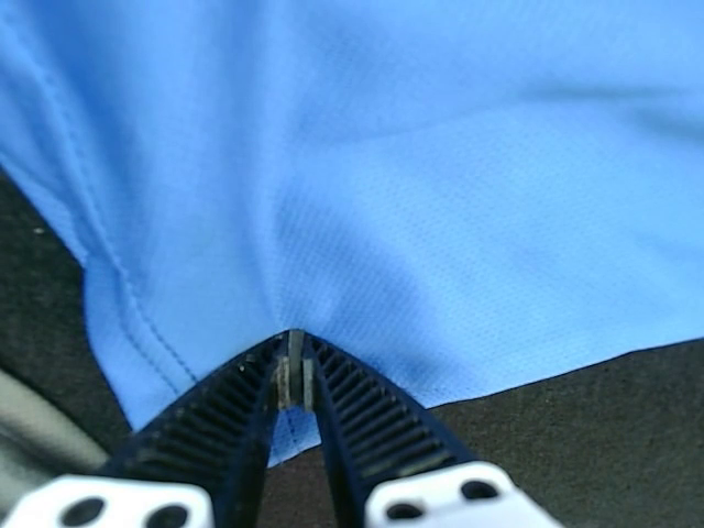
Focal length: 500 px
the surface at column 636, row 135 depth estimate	12cm
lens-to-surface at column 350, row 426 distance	9cm
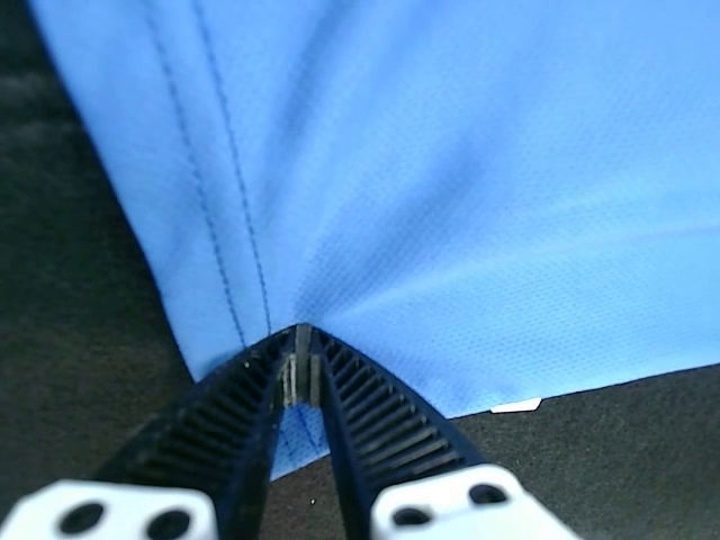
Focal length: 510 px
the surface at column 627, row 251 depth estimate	14cm
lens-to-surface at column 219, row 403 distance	9cm
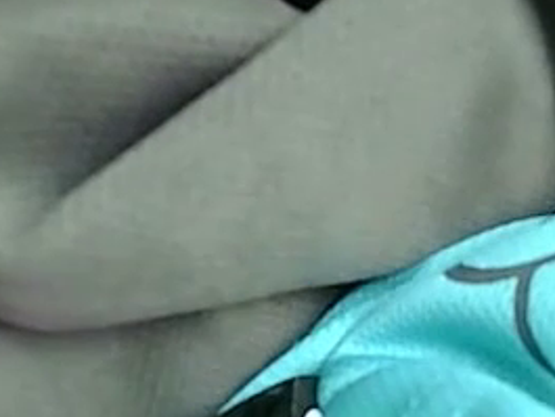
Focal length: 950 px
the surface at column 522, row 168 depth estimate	12cm
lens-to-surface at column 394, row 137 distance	12cm
